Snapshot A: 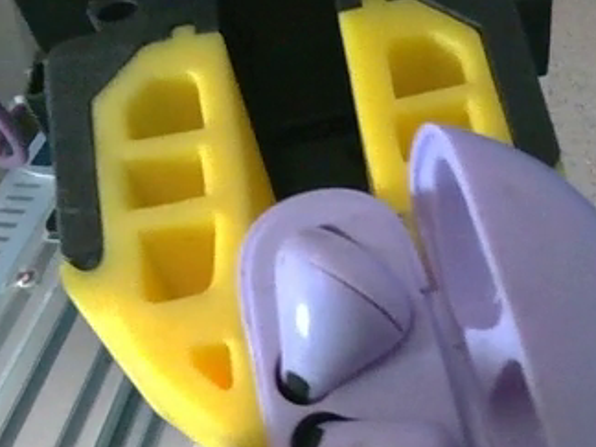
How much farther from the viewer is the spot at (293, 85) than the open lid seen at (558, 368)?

Around 8 cm

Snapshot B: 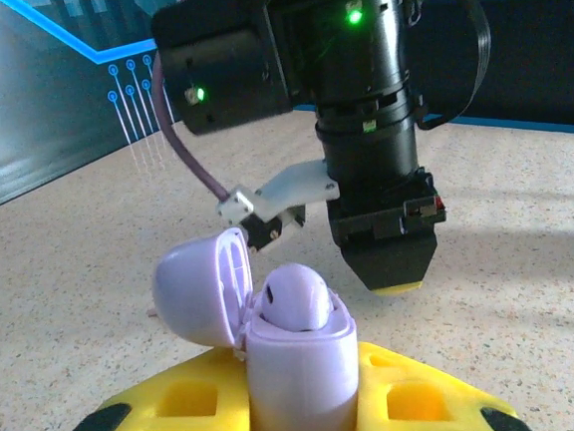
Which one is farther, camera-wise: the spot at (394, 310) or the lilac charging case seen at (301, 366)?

The spot at (394, 310)

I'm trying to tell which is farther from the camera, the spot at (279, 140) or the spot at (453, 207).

The spot at (279, 140)

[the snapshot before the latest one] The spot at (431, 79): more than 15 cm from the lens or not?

No

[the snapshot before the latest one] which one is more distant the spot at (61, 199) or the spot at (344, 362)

The spot at (61, 199)

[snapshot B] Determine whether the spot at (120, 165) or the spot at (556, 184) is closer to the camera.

The spot at (556, 184)

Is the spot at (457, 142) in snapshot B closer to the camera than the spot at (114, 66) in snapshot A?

No

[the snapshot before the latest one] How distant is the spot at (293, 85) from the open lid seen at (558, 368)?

Around 9 cm

